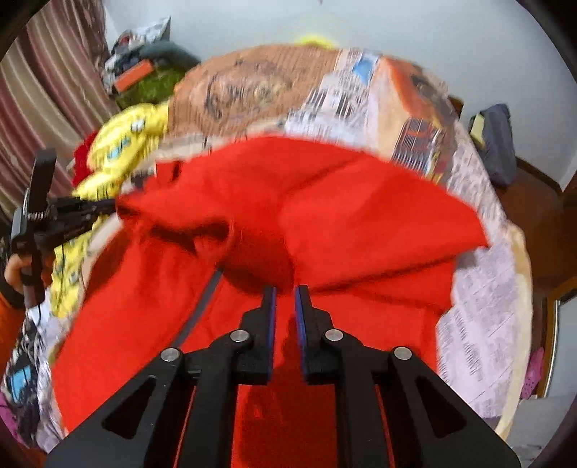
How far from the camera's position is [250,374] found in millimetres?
61

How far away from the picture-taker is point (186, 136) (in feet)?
1.634

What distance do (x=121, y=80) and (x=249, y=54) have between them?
1.126 metres

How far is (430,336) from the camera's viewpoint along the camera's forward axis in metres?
0.129

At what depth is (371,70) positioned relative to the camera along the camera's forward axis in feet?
1.180

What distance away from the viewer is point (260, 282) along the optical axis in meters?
0.182

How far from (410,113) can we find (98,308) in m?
0.599

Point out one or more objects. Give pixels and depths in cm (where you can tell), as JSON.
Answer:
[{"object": "red garment", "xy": [360, 215], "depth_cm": 18.2}, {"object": "striped curtain", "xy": [47, 101]}]

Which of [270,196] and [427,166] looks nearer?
[270,196]

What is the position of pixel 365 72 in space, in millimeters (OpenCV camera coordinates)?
(182, -358, 356)

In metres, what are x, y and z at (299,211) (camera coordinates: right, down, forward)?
(0.016, -0.024, 0.205)

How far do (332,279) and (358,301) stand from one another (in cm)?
2.7

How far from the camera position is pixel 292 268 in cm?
17.9

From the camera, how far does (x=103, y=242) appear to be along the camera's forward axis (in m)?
0.343

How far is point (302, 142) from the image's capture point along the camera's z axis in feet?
0.734

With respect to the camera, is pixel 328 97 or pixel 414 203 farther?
pixel 328 97

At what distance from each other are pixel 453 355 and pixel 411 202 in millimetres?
142

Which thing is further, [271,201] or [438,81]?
[438,81]
